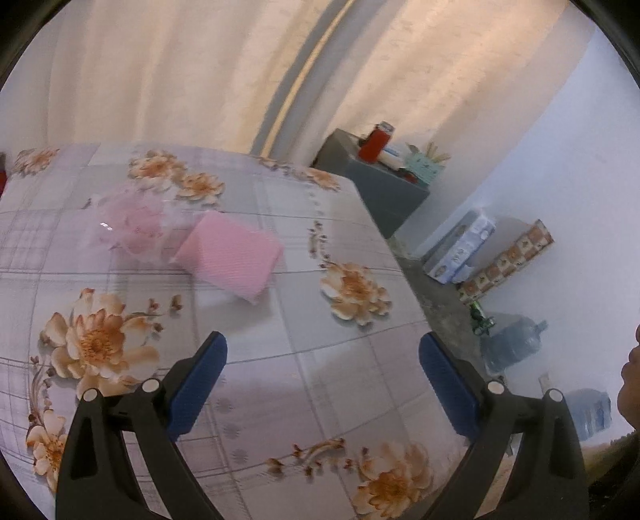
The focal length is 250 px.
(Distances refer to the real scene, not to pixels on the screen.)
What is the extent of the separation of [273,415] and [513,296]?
5.598 ft

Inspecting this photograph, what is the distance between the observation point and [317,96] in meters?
0.764

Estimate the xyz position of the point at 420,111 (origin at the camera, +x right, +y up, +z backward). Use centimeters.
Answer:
(52.8, 83.3, -102.3)

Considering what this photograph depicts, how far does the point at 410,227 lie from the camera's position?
1422mm

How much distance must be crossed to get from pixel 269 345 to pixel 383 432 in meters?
0.168

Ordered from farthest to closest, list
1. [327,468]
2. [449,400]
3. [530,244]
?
[530,244] → [327,468] → [449,400]

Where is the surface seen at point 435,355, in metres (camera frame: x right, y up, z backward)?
(0.049, -0.036, -0.091)

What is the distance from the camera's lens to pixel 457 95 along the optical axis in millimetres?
943

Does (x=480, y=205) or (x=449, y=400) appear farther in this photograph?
(x=480, y=205)

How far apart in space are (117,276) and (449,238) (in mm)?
1489

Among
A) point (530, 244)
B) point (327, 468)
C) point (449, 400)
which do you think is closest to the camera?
point (449, 400)

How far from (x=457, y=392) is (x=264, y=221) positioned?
1.065ft

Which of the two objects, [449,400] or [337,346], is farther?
[337,346]

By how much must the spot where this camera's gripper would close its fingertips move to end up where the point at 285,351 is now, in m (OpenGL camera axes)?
(-0.036, -0.053, -0.121)

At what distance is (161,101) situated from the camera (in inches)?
23.57

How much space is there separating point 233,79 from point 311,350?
0.914 m

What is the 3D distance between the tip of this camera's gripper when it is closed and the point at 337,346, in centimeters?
16.3

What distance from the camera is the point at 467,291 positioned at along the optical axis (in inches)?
56.88

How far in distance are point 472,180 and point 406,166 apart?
0.385 metres

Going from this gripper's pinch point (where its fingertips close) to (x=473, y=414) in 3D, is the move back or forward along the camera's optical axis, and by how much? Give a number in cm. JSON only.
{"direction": "back", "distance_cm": 7.2}

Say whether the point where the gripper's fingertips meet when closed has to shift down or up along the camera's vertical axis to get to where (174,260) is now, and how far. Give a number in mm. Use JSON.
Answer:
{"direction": "up", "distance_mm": 45}

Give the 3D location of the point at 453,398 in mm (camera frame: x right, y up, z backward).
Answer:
(49, -48, -72)

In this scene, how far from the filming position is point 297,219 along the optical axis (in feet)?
1.246

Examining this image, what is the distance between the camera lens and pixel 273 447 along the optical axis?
0.184m

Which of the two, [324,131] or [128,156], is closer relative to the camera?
[128,156]

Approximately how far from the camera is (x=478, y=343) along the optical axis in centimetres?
129.2

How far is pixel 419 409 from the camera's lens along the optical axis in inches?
10.58
